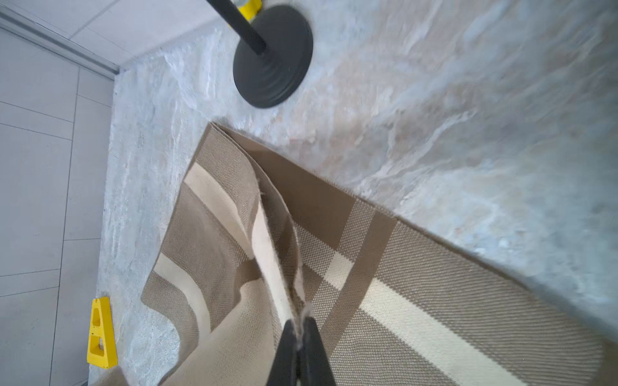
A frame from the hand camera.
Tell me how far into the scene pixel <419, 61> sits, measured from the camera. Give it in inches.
8.2 inches
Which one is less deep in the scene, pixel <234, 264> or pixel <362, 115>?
pixel <362, 115>
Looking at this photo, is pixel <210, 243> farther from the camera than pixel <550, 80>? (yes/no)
yes
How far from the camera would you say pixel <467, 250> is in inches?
7.2 inches
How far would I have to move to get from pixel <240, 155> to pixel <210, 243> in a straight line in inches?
5.0 inches
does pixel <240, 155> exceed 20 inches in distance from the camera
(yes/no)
no
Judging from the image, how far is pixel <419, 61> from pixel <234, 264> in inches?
11.6 inches
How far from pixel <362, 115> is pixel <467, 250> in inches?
6.0 inches
